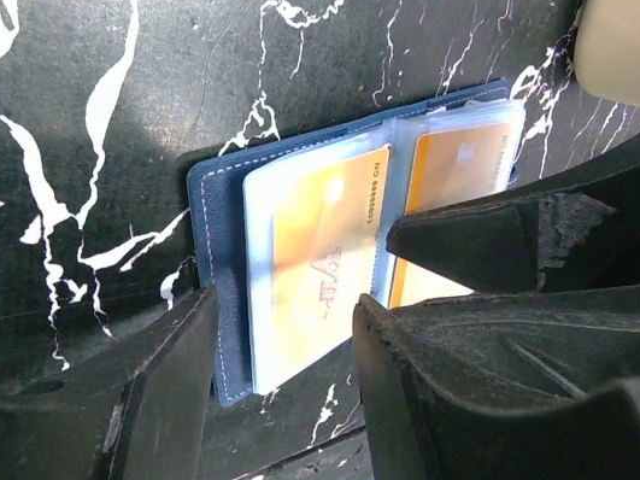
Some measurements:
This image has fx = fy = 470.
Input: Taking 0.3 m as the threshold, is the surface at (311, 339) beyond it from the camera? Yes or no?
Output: no
